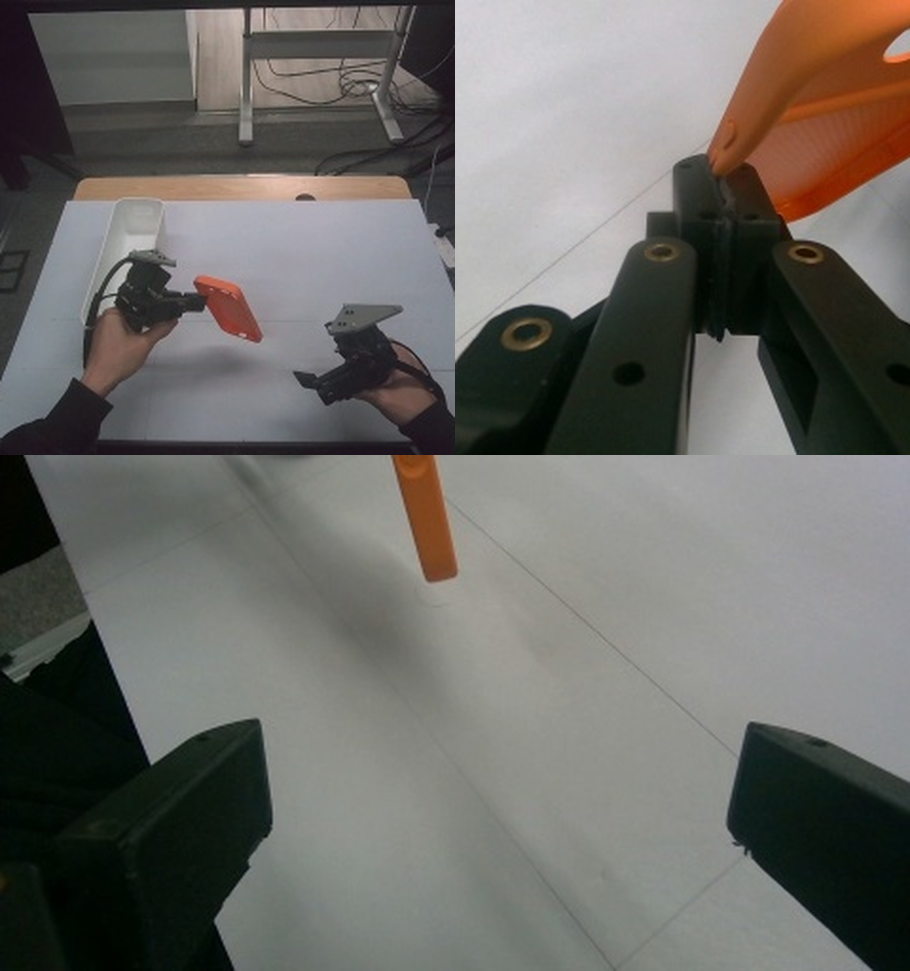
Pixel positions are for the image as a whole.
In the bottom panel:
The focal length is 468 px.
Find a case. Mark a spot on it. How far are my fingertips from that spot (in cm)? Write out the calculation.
Where the fingertips would meet: pixel (490, 740), depth ≈ 11.2 cm
Case: pixel (426, 512), depth ≈ 13.6 cm
Forward = object depth - fingertip depth = 13.6 - 11.2 = 2.4 cm
Right of the fingertips ≈ -1.7 cm
Down from the fingertips ≈ -6.5 cm
Distance = √(forward² + right² + down²) = √(2.4² + (-1.7)² + (-6.5)²) = 7.1 cm
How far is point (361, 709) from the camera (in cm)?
21.3
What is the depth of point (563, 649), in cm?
21.8
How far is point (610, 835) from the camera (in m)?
0.179
